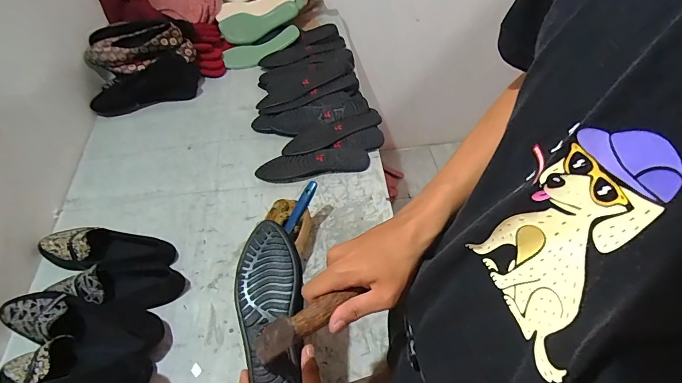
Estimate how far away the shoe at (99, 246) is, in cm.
68.3
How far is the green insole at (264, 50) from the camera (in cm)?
106.9
